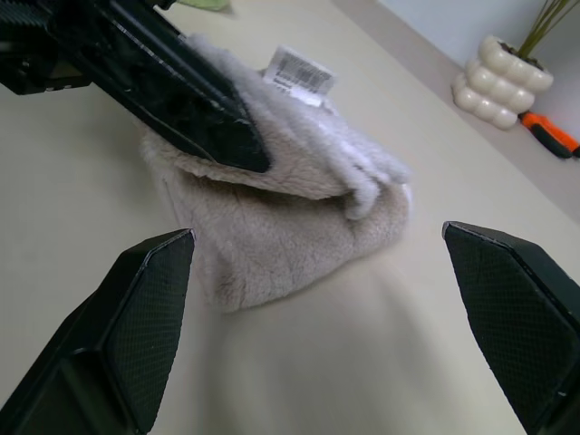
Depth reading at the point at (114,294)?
About 6.5 centimeters
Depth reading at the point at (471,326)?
About 9.0 centimeters
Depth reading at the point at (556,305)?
About 6.1 centimeters
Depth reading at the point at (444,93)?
About 46.8 centimeters
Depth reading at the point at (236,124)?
About 11.3 centimeters
